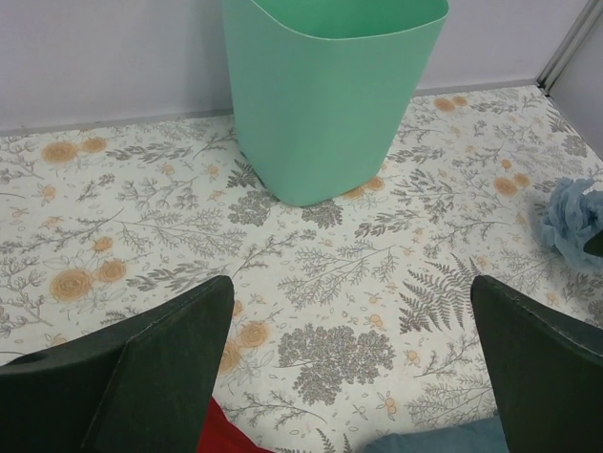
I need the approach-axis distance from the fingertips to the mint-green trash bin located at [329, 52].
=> 10.2 inches in the pointing direction.
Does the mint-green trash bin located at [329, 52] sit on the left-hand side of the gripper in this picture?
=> Yes.
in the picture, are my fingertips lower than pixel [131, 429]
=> No.
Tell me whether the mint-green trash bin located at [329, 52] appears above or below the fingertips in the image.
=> The mint-green trash bin located at [329, 52] appears above the fingertips in the image.
